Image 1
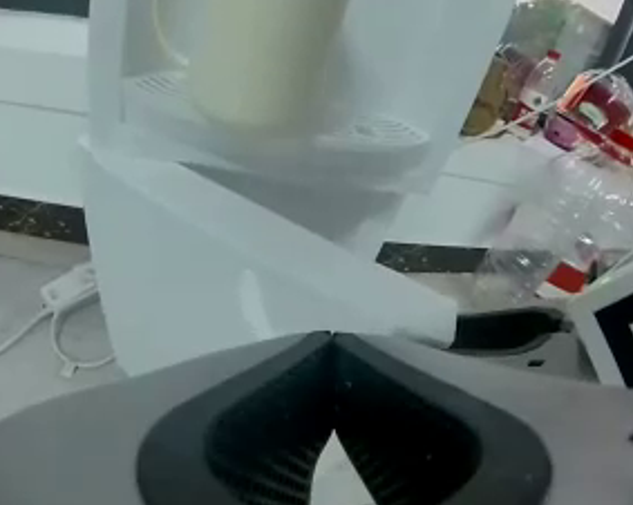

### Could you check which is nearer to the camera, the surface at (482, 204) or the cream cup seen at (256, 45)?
cream cup seen at (256, 45)

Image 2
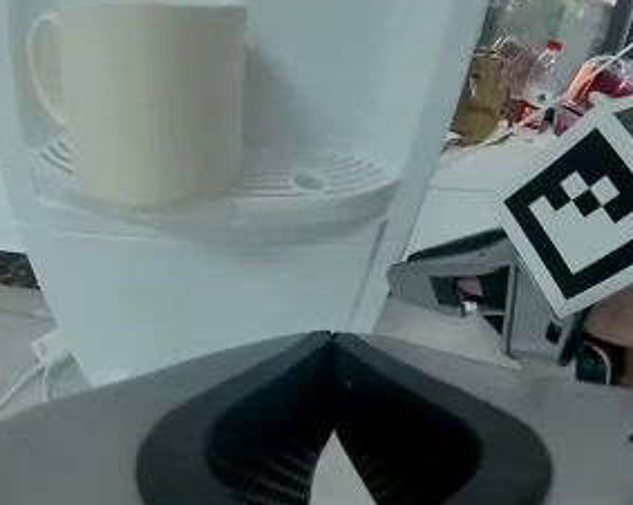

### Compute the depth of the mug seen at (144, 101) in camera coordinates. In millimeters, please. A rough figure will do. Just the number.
112

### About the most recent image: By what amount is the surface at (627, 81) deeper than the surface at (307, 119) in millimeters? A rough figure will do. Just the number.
365

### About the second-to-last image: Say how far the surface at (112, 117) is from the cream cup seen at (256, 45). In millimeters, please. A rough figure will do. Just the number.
135

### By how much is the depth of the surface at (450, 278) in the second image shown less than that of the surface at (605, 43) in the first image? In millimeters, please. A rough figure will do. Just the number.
620

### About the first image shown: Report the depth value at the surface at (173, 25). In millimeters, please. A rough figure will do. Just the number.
166

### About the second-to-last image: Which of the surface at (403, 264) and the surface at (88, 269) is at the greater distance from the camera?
surface at (403, 264)

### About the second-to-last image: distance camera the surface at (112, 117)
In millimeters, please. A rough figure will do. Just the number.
210

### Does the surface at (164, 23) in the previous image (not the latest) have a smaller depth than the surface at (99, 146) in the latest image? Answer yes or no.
No.

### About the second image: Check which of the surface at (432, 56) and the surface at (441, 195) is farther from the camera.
surface at (441, 195)

